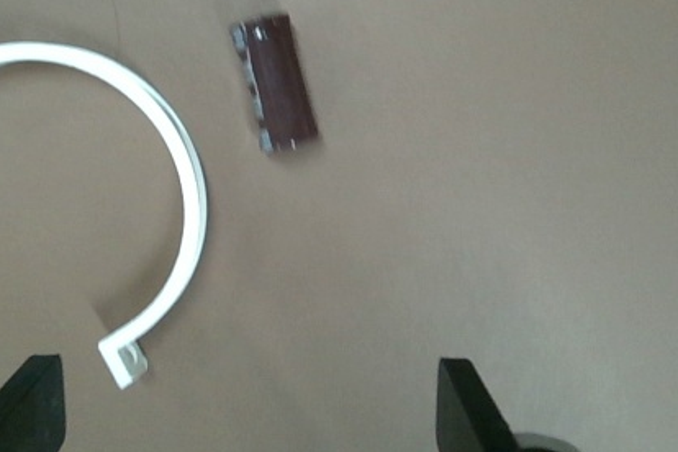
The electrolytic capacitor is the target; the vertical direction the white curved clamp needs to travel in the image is up.
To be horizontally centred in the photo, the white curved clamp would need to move right.
